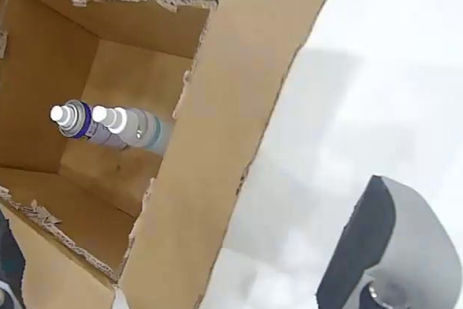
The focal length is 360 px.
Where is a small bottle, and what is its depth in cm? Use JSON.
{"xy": [140, 128], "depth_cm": 38.7}
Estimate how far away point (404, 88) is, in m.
0.331
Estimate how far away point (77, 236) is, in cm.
35.0
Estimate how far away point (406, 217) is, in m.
0.081
